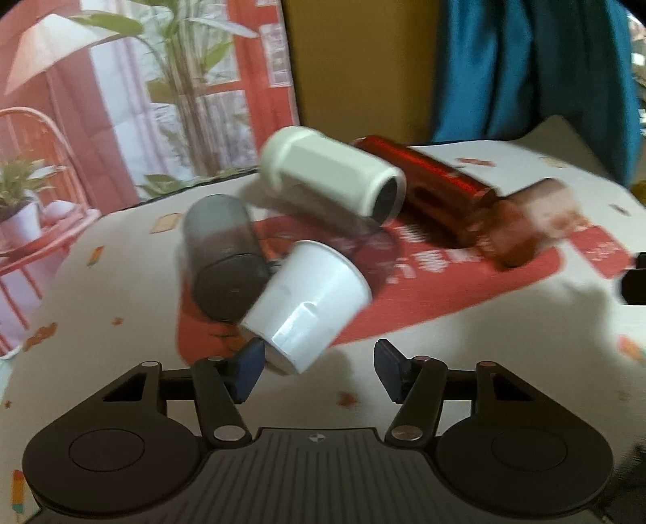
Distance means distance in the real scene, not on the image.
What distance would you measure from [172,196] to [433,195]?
14.49 inches

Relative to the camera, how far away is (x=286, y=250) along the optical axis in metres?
0.275

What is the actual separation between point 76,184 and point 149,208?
0.926 ft

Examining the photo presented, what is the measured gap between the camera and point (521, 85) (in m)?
0.369

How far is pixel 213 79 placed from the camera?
0.471 metres

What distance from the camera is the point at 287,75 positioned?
527 mm

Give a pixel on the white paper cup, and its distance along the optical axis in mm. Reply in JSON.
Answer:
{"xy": [309, 310], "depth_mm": 162}

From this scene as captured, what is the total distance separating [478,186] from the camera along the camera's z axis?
23.4 centimetres

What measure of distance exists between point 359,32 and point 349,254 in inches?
18.82

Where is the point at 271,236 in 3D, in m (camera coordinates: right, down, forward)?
(-0.047, -0.037, 0.298)

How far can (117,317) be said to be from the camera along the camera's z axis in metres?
0.240

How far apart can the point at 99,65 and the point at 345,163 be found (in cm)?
53.1

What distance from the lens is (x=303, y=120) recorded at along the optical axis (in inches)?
23.33

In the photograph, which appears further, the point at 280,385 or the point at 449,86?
the point at 449,86

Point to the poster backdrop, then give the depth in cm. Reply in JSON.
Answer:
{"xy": [121, 101], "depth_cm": 41.8}

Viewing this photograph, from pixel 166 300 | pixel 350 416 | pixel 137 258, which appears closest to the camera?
pixel 350 416

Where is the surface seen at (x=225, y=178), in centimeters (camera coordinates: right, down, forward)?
(-20.0, -20.3, 60.5)

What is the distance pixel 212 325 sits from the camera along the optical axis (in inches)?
8.85

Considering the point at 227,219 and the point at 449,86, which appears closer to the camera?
the point at 227,219
